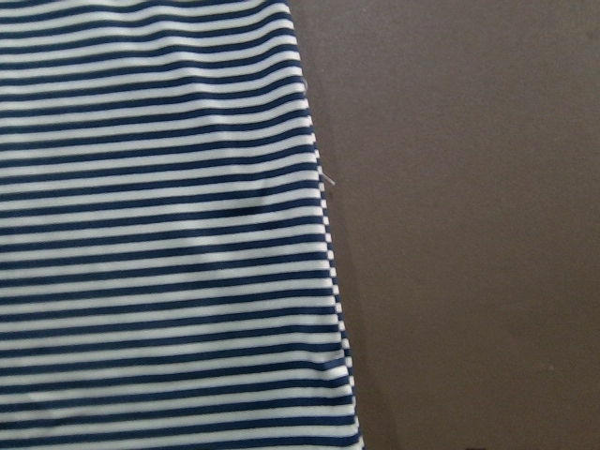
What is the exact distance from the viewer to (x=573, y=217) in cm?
16.8

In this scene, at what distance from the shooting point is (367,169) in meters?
0.169

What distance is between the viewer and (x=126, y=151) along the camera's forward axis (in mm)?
172

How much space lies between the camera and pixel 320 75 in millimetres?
173

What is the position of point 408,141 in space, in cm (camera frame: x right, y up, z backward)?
(4.2, 3.2, -17.0)

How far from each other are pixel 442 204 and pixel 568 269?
0.054 m

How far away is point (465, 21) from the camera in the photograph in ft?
0.576

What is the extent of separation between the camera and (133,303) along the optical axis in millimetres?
164

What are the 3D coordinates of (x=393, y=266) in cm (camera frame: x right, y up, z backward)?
(3.5, -1.6, -16.5)

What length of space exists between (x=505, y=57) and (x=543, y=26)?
0.021 m

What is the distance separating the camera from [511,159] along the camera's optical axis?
0.559 feet

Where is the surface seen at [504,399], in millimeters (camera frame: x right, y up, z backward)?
(75, -65, -160)

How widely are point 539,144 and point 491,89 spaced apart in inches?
1.14

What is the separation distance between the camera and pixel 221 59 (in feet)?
0.579

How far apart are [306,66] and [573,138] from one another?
0.110 meters

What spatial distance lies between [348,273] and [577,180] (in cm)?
9.8

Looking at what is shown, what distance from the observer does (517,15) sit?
17.6cm

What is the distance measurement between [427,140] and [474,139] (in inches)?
0.75
